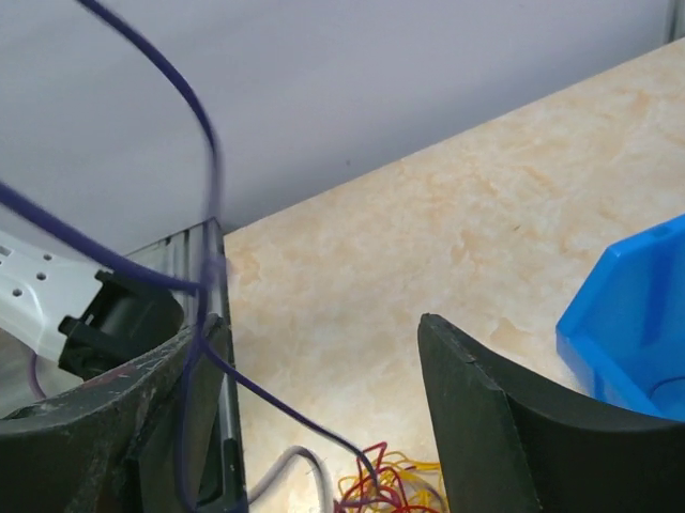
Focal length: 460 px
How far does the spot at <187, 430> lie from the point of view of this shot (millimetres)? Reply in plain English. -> Close to 106 millimeters.
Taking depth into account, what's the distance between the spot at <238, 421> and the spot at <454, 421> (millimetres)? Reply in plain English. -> It comes to 344 millimeters.
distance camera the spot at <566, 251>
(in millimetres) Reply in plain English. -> It's about 430 millimeters away.
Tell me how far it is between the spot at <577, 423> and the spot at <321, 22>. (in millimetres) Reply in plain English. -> Close to 582 millimeters.
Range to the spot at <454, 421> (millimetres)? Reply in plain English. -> The spot at <454, 421> sits about 109 millimeters away.
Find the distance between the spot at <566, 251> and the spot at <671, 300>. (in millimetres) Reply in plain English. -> Approximately 124 millimeters.
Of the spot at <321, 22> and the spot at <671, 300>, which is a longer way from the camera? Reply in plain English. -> Farther: the spot at <321, 22>
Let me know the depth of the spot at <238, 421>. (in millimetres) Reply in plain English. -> 413 millimeters from the camera.
